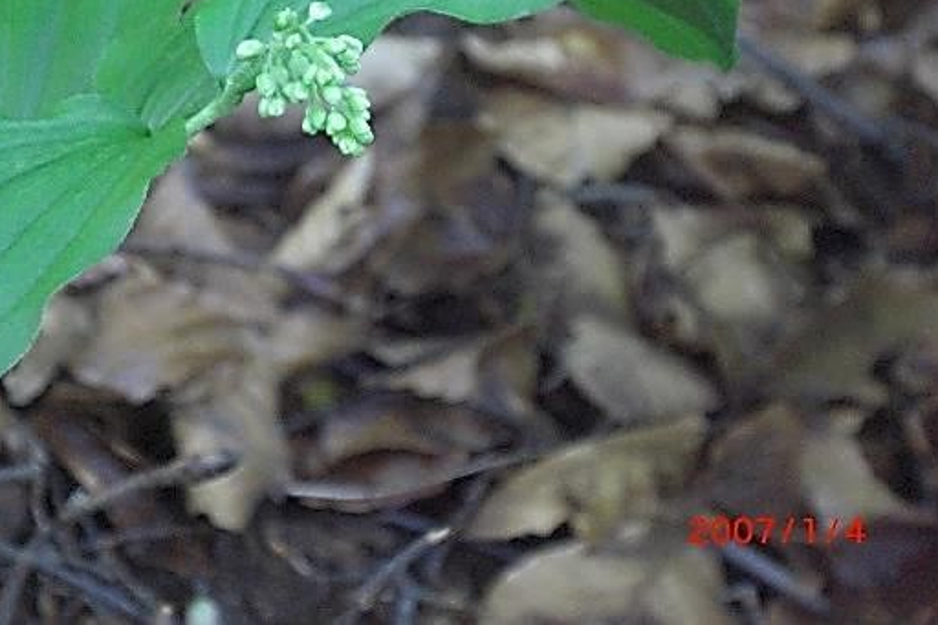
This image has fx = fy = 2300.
deeper object, the flower bud cluster vs the curled dry leaf at (211, 374):
the curled dry leaf
the twig at (154, 482)-to-fallen leaf at (598, 68) depth gap:
15.4 centimetres
the spot at pixel (708, 252) range from camera:
70.8 centimetres
the spot at pixel (347, 169) camera depth:
69.9 centimetres
camera-to-spot at pixel (649, 74) distance:
76.7 centimetres
the spot at pixel (832, 486) depth value:
64.6 centimetres
